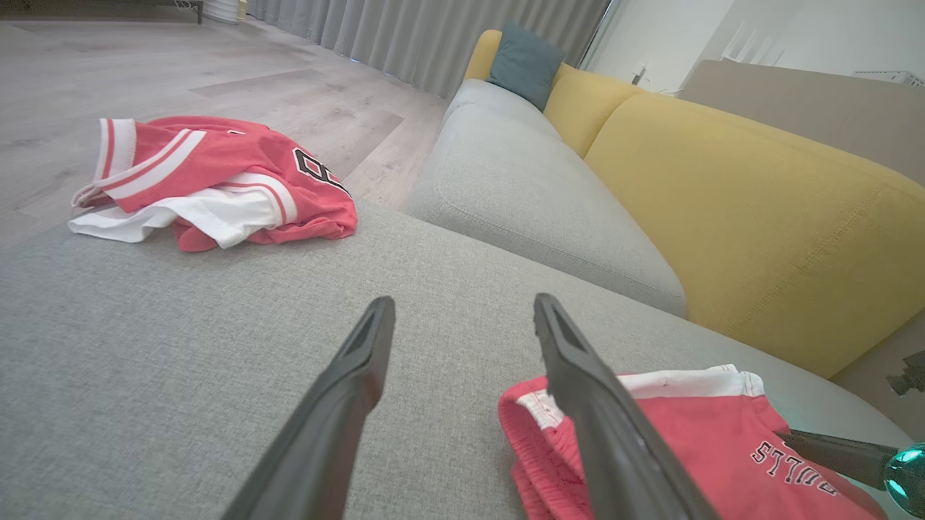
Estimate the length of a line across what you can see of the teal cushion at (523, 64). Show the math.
Physical size ≈ 42.8 cm
Edges: (498, 51), (552, 80)
Apparent size = √((552 − 498)² + (80 − 51)²) = 61 px
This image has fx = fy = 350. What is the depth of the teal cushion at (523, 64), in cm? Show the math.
Depth = focal length × physical size ÷ apparent size = 350 × 42.8 ÷ 61 = 245.6 cm
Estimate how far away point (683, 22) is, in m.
1.742
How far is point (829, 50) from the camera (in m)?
1.218
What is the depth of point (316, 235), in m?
0.294
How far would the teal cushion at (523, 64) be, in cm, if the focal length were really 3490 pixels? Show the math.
Depth = focal length × physical size ÷ apparent size = 3490 × 42.8 ÷ 61 = 2448.7 cm
